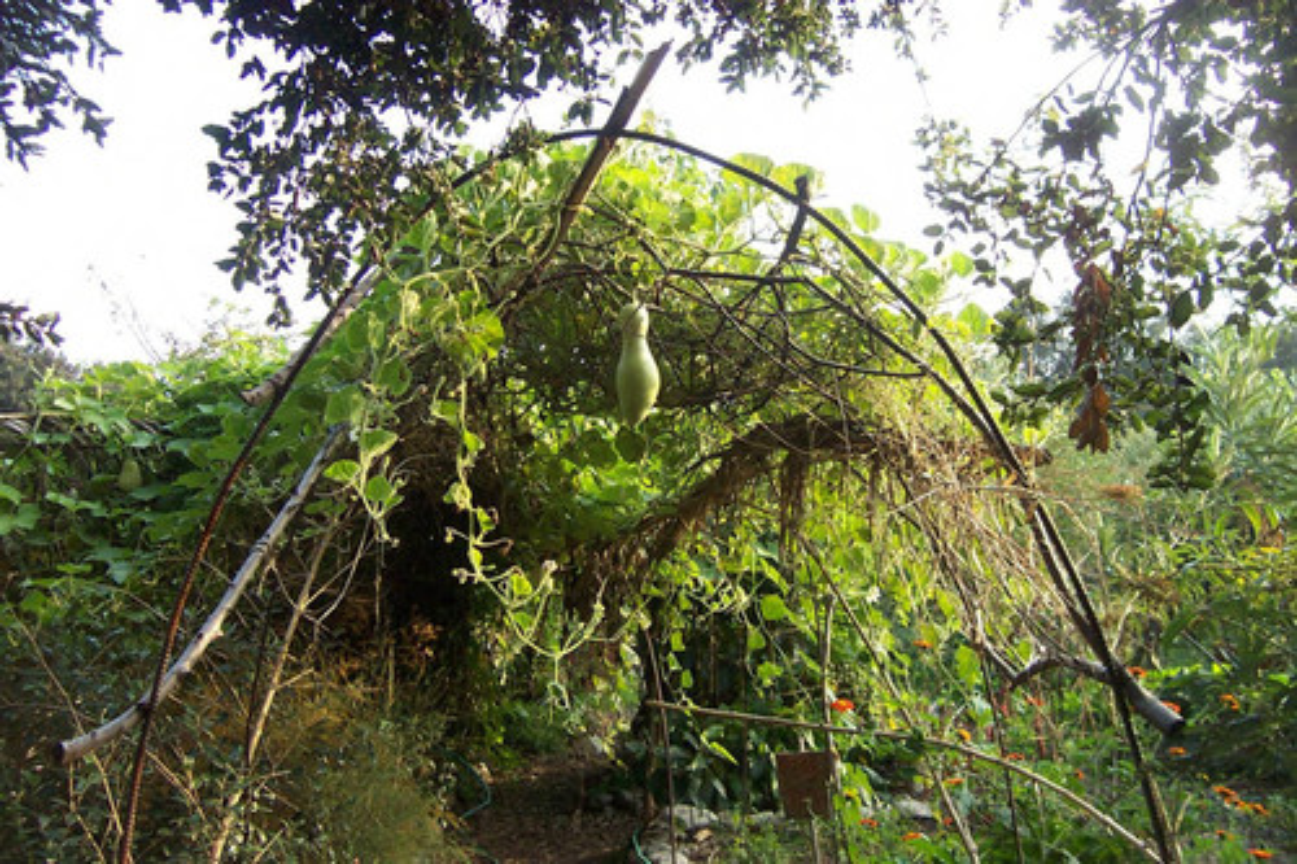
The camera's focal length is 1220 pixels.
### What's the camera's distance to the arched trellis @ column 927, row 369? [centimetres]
299

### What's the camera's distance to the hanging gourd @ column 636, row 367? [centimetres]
272

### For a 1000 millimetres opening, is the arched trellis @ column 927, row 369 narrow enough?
no

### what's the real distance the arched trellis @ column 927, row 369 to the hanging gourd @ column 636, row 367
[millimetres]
763

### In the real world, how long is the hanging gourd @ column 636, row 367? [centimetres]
27

